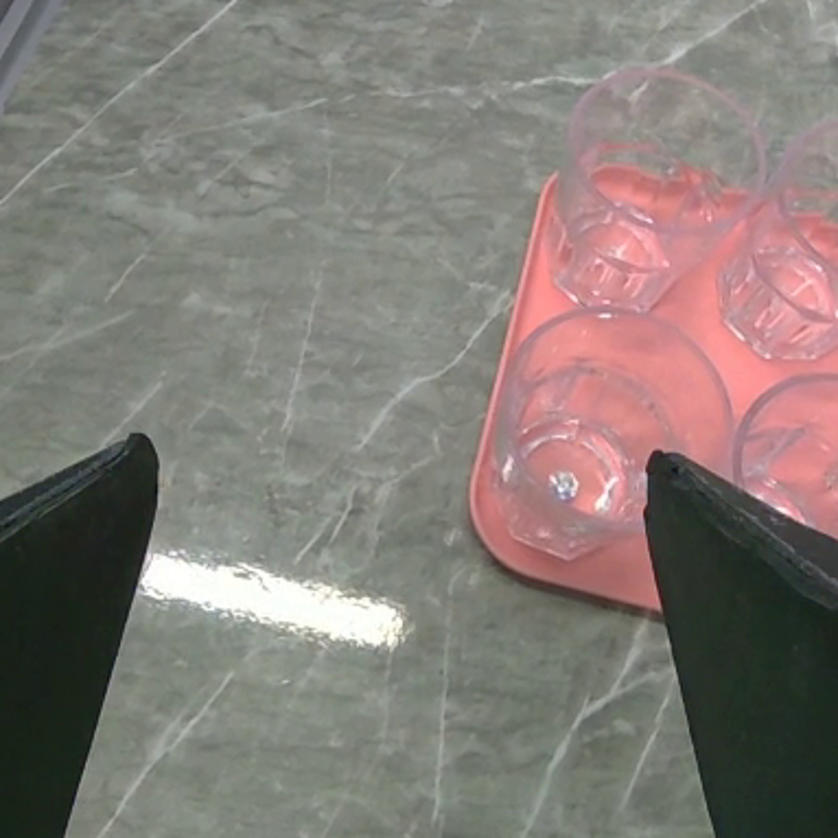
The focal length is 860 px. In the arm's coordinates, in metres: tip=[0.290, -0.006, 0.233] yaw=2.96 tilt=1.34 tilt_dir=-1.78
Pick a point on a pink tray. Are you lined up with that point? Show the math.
Pink tray: pixel (618, 576)
Where the gripper would land if lowered straight down: (357, 650)
Error right in the picture ≈ 0.109 m
Error up in the picture ≈ 0.032 m
Picture right, in the arm's axes = (cos(yaw), sin(yaw)) = (cos(2.96), sin(2.96)) = (-0.984, 0.181)
Picture up, in the arm's axes = (-sin(yaw), cos(yaw)) = (-0.181, -0.984)
Move = error right * picture right + error up * picture up = 0.109 * (-0.984, 0.181) + 0.032 * (-0.181, -0.984) = (-0.113, -0.012) m
New position = tip + move = (0.290, -0.006) + (-0.113, -0.012) = (0.177, -0.018) m
Length of the move = sqrt((-0.113)^2 + (-0.012)^2) = 0.114 m
Lined up (within 0.02 m)? 0.114 >= 0.02, so no
